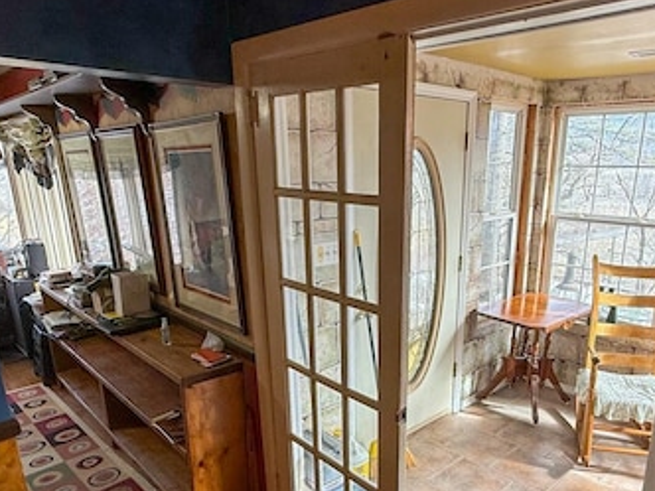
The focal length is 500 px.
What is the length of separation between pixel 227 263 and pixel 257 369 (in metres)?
0.49

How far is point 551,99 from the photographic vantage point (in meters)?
3.46

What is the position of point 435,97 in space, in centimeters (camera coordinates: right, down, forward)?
(62, -79, 281)

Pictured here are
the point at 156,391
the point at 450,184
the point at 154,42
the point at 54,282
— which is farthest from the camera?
the point at 54,282

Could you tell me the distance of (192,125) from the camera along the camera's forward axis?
233 cm

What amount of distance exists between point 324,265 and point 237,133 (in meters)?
0.60

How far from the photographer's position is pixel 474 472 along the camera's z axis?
8.59 ft

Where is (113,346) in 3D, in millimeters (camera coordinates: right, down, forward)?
(-1271, 641, 3142)

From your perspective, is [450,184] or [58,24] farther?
[450,184]

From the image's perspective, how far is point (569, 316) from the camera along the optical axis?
305cm

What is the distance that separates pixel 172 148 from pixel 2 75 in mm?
1852

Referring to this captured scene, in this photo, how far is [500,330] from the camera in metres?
3.64

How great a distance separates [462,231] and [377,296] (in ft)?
5.77

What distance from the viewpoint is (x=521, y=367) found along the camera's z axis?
11.5ft

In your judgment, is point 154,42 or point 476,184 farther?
point 476,184

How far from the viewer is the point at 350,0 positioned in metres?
1.50

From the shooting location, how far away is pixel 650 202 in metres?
3.10

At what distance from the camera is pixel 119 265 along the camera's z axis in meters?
3.47

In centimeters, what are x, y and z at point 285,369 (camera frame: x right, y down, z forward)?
(-16, 51, 197)

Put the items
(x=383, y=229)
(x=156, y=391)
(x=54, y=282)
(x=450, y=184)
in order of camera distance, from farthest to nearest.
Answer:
1. (x=54, y=282)
2. (x=450, y=184)
3. (x=156, y=391)
4. (x=383, y=229)

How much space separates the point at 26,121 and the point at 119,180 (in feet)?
6.40

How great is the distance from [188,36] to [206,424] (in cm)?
146

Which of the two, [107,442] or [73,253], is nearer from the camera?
[107,442]
